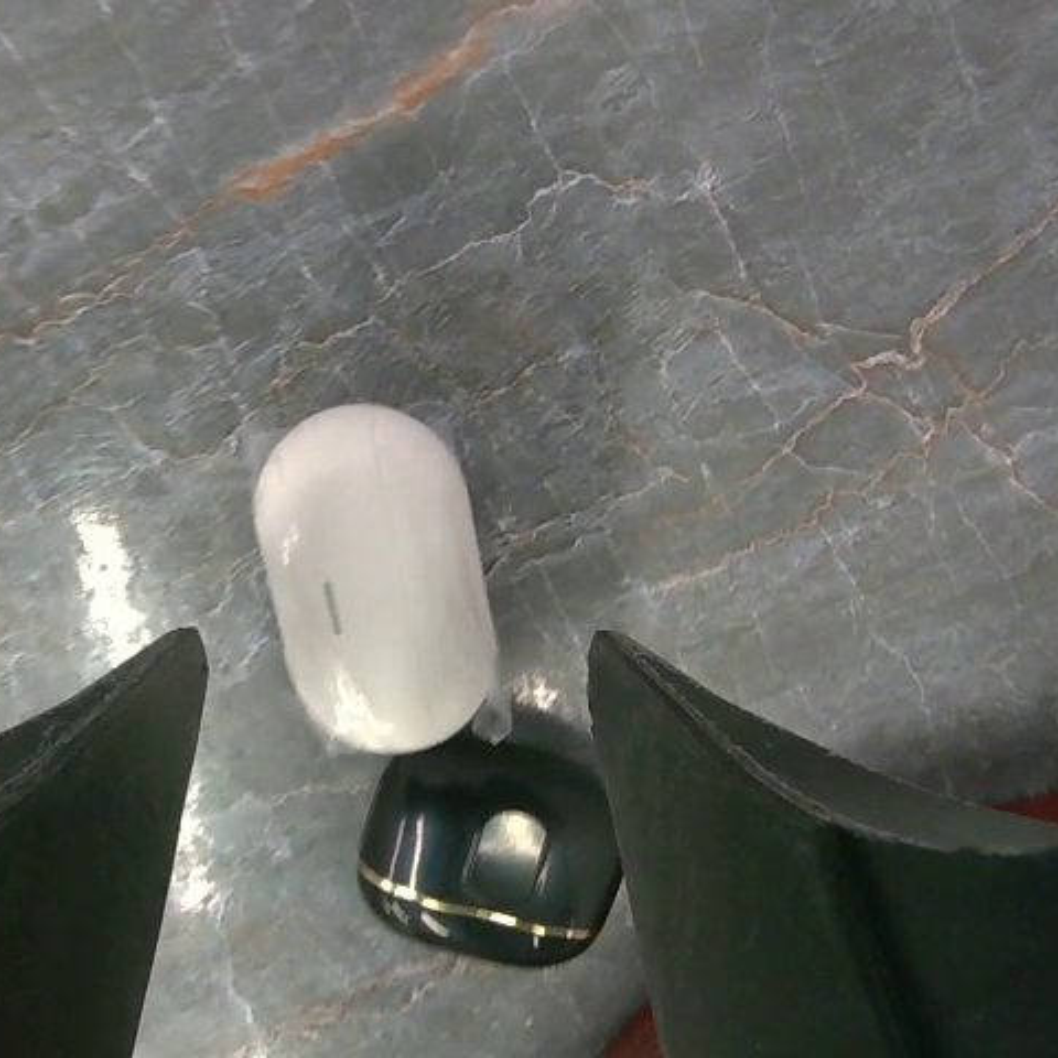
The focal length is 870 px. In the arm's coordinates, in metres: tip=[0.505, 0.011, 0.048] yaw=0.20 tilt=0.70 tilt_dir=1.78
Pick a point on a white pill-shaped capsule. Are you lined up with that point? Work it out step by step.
White pill-shaped capsule: at (371, 578)
Going straight down, the gripper lands at: (395, 639)
Error right in the picture ≈ -0.004 m
Error up in the picture ≈ 0.012 m
Picture right, in the arm's axes = (cos(yaw), sin(yaw)) = (cos(0.20), sin(0.20)) = (0.980, 0.199)
Picture up, in the arm's axes = (-sin(yaw), cos(yaw)) = (-0.199, 0.980)
Move = error right × picture right + error up × picture up = -0.004 × (0.980, 0.199) + 0.012 × (-0.199, 0.980) = (-0.006, 0.011) m
Target = tip + move = (0.505, 0.011) + (-0.006, 0.011) = (0.499, 0.022) m
Length of the move = √((-0.006)² + 0.011²) = 0.013 m
Lined up (within 0.02 m)? 0.013 < 0.02, so yes
